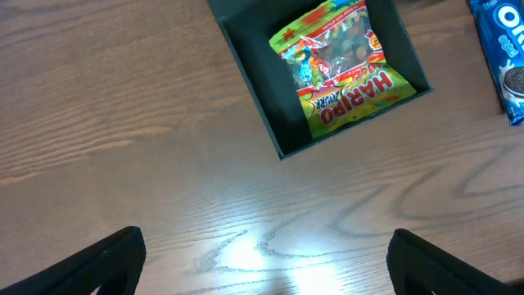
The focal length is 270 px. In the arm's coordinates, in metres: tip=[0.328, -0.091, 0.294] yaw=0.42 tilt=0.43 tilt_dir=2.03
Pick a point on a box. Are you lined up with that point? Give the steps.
Box: at (251, 20)
Spot straight below the gripper: (266, 164)
Gap right in the image ≈ -0.020 m
Gap up in the image ≈ 0.188 m
Image right, in the arm's axes = (cos(yaw), sin(yaw)) = (cos(0.42), sin(0.42)) = (0.913, 0.408)
Image up, in the arm's axes = (-sin(yaw), cos(yaw)) = (-0.408, 0.913)
Move = gap right × image right + gap up × image up = -0.020 × (0.913, 0.408) + 0.188 × (-0.408, 0.913) = (-0.095, 0.163) m
Target = tip + move = (0.328, -0.091) + (-0.095, 0.163) = (0.233, 0.072) m
Distance to move = √((-0.095)² + 0.163²) = 0.189 m
Lined up (within 0.02 m)? 0.189 ≥ 0.02, so no
